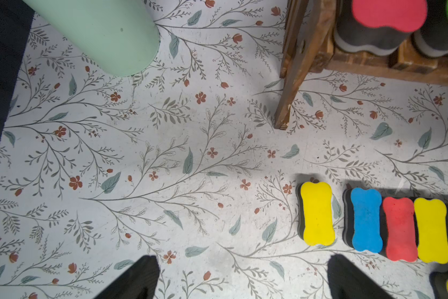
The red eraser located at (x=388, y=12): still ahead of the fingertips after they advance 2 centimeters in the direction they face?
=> Yes
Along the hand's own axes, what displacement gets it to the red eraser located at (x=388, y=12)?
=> Right: 0.075 meters, up: 0.110 meters and forward: 0.052 meters
